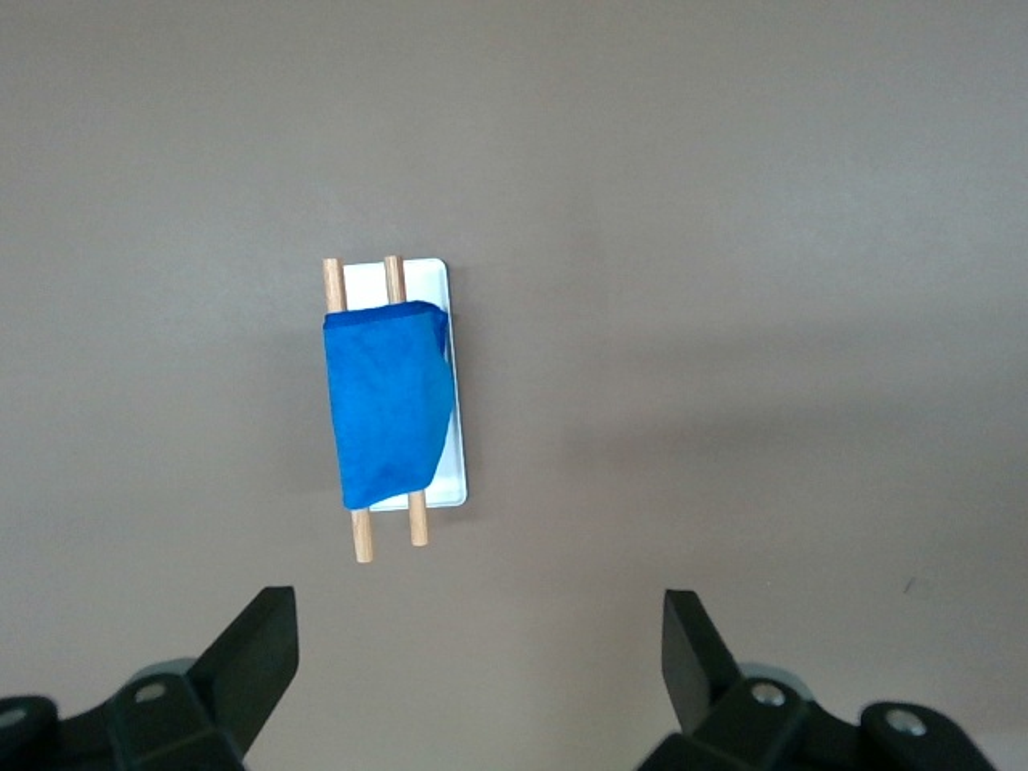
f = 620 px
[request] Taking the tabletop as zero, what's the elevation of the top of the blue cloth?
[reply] Around 14 cm.
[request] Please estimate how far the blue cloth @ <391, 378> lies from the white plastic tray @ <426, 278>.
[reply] Around 14 cm.
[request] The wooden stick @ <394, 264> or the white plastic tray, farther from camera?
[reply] The white plastic tray.
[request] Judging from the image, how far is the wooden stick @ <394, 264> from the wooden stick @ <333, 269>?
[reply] Around 5 cm.
